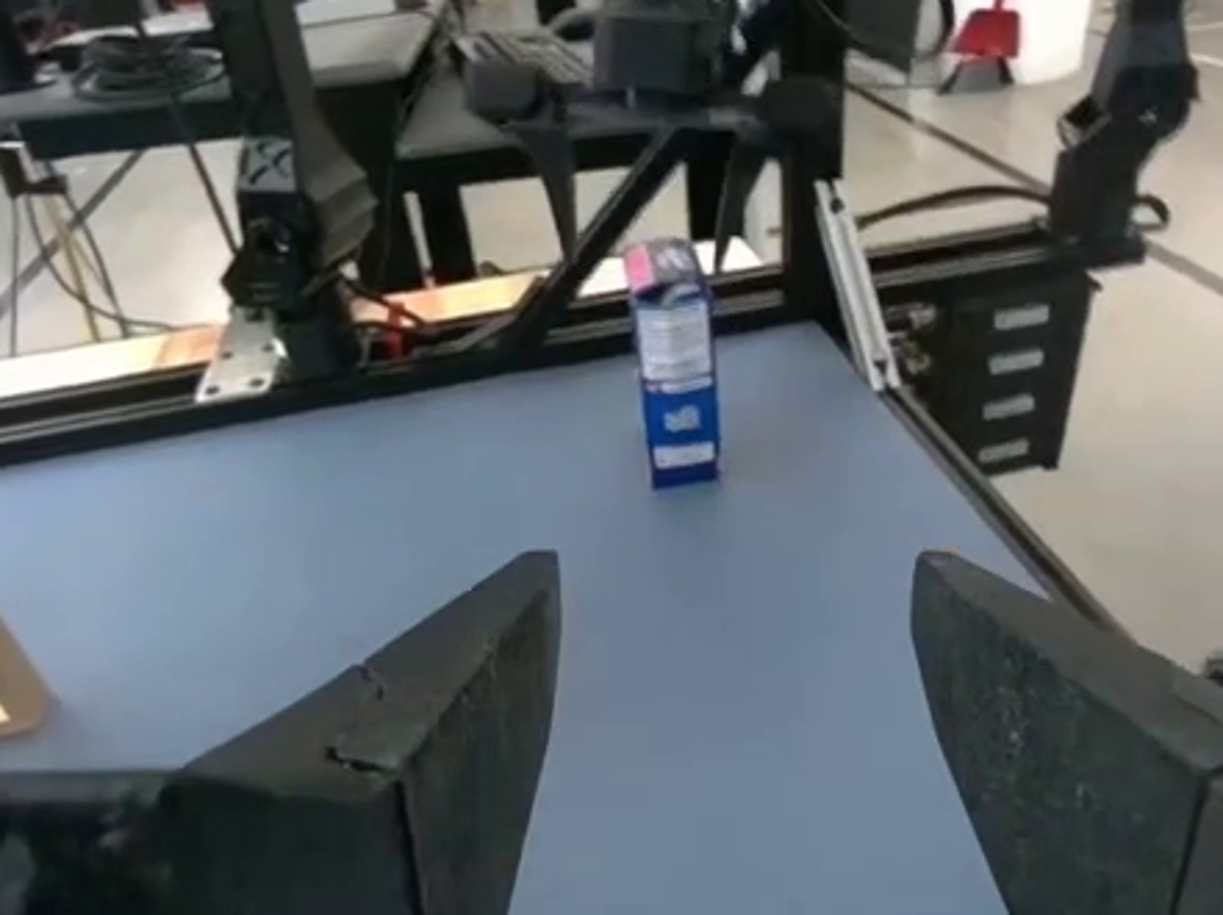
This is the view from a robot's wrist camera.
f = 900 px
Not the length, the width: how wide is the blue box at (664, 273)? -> I'd say 3.9 cm.
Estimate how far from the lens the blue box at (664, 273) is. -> 47.0 cm, roughly.
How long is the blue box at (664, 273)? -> Around 13.6 cm, longest side.
